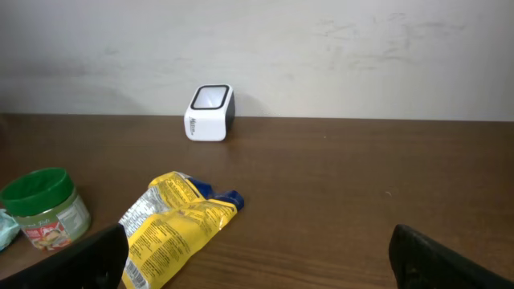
(1) From the camera's view, which side of the gripper is the green lid not on, right or left?
Solution: right
(2) Suppose the green lid was the goal and the gripper had been traveling to the left as the camera sees it. Has it stopped short or overshot?
Solution: stopped short
